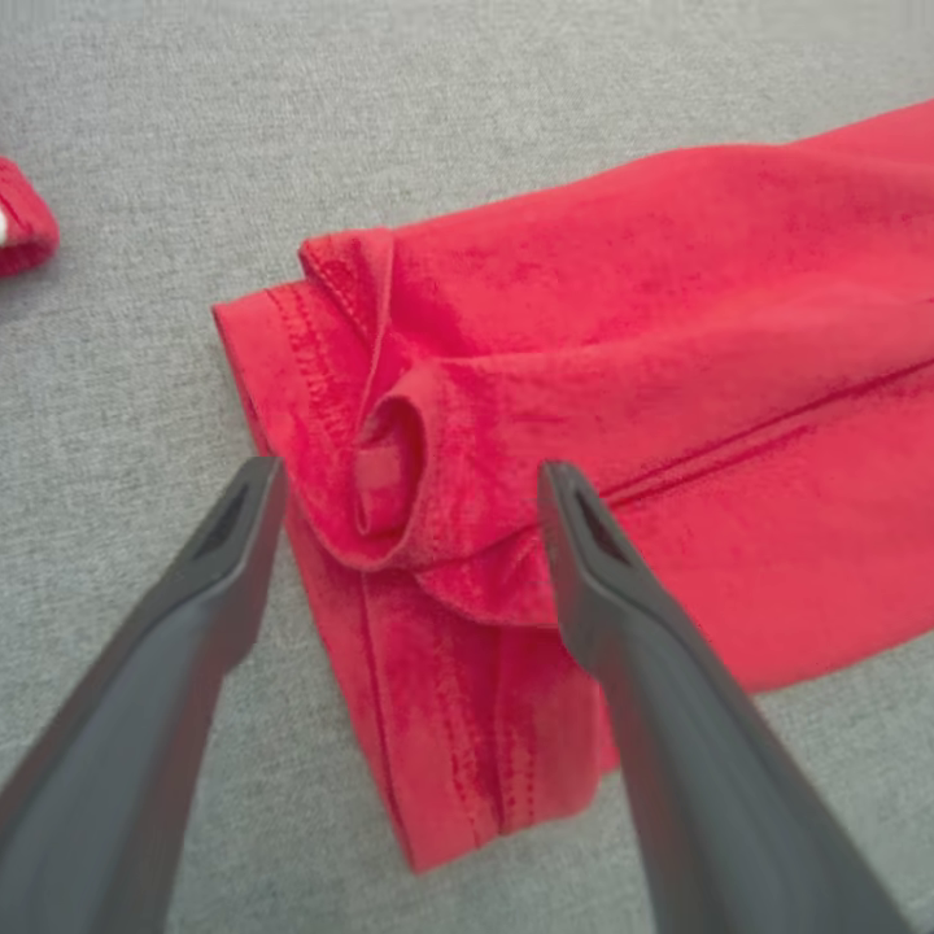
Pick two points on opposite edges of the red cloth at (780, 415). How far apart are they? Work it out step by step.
Physical size ≈ 13.4 cm
Opposite edges: (691, 149), (861, 658)
Apparent size = √((861 - 691)² + (658 - 149)²) = 537 px
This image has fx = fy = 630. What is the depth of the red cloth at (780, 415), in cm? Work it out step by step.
Distance = focal length · physical size / apparent size = 630 · 13.4 / 537 = 15.7 cm
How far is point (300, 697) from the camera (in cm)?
12.3
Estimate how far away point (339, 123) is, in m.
0.186
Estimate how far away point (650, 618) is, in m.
0.075
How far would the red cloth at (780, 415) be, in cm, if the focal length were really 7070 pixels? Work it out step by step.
Distance = focal length · physical size / apparent size = 7070 · 13.4 / 537 = 176.4 cm
